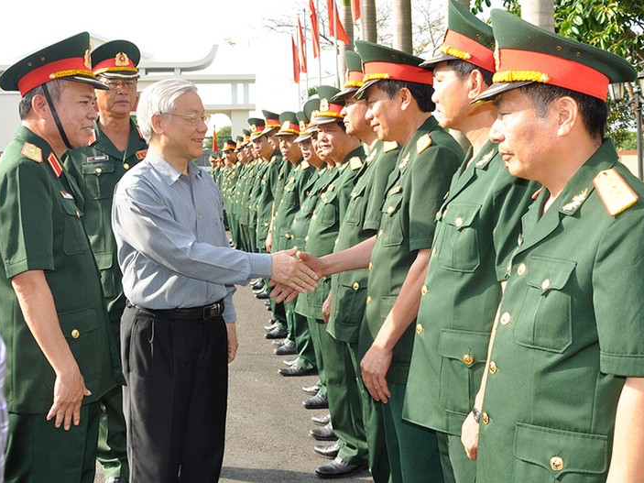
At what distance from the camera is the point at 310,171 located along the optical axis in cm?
820

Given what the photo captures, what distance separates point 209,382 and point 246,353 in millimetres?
4915

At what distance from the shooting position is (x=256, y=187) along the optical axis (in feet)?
40.6

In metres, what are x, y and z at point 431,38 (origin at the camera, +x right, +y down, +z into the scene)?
(2.88, -5.33, 20.42)

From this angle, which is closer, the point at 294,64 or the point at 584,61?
the point at 584,61

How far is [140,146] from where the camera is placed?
488 cm

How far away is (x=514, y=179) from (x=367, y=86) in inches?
56.1

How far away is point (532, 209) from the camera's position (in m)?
2.34

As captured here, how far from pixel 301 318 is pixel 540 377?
5.40 meters

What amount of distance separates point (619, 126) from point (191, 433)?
34.4 metres

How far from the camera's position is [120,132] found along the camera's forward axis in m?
4.90

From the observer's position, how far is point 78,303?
3.28m

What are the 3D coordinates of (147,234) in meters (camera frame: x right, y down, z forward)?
(-0.72, -0.03, 3.25)

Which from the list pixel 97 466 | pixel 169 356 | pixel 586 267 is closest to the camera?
pixel 586 267

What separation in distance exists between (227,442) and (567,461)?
12.6 feet

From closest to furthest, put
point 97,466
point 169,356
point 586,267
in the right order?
point 586,267 < point 169,356 < point 97,466

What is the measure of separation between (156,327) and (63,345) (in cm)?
39

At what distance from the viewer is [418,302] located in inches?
131

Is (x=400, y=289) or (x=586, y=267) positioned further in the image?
(x=400, y=289)

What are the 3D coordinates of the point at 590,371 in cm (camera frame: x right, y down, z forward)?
(69, 33, 200)

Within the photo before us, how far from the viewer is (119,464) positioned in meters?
4.70

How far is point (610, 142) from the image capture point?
2.16 metres

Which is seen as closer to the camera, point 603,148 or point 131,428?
point 603,148
